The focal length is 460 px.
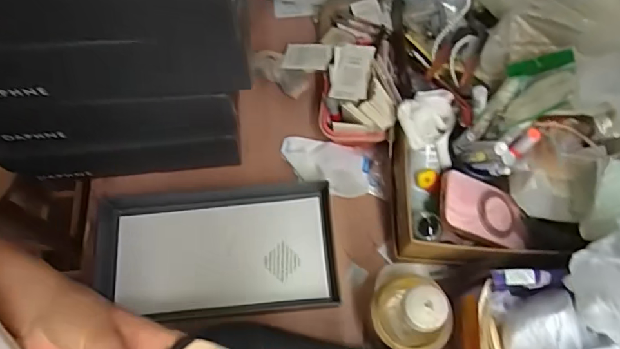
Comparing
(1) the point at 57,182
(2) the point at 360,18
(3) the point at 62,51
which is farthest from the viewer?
(1) the point at 57,182

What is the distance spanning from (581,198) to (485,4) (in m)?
0.289

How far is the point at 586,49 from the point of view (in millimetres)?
551

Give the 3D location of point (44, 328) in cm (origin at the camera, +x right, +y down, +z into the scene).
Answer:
(-18.8, 10.9, 32.7)

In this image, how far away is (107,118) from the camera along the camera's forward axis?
517 millimetres

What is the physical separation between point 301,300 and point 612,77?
1.422 feet

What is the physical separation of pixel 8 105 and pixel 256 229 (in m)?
0.314

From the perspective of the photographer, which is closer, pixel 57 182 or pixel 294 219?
pixel 294 219

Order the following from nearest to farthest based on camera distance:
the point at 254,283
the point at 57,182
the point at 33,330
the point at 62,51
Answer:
the point at 33,330
the point at 62,51
the point at 254,283
the point at 57,182

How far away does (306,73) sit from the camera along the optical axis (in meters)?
0.694

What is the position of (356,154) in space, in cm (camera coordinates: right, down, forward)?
(6.6, -2.9, 65.8)

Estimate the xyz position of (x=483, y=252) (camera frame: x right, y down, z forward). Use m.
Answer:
(0.194, 0.087, 0.518)

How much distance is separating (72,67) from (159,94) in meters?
0.083

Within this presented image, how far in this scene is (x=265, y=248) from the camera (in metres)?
0.610

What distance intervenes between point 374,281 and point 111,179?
38.9 centimetres

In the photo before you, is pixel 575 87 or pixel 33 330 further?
pixel 575 87

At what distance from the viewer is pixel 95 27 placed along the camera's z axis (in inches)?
15.05

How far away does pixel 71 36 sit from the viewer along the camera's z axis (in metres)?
0.393

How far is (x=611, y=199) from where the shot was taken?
51.2 centimetres

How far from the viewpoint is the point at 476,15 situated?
647 millimetres

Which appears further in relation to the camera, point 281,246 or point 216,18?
point 281,246

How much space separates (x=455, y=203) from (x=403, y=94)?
14.9cm

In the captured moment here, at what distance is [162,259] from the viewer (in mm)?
619
